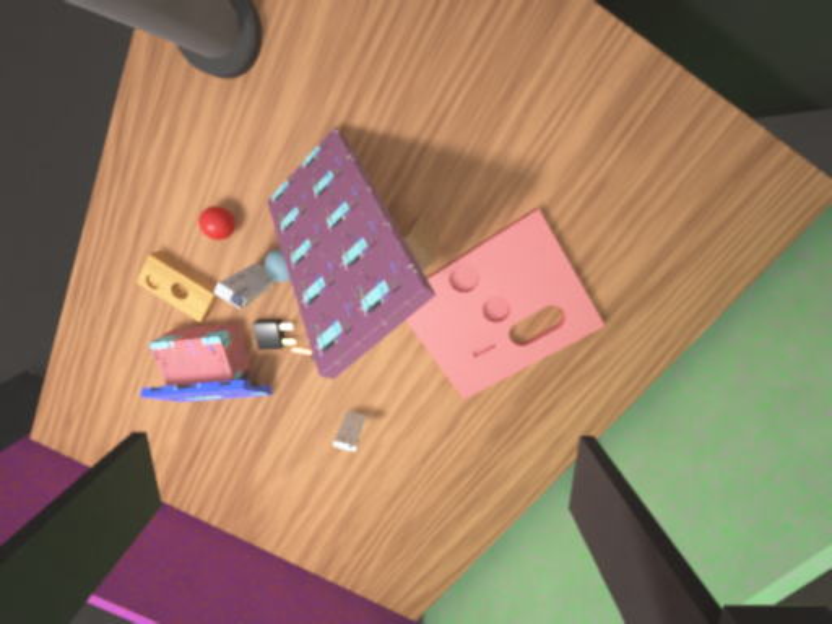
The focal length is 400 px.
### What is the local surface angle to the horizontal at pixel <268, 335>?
1 deg

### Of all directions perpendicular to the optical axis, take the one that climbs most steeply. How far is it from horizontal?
22 deg

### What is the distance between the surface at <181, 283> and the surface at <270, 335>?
5.3 inches

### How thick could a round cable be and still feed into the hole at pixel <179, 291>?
0.9 inches

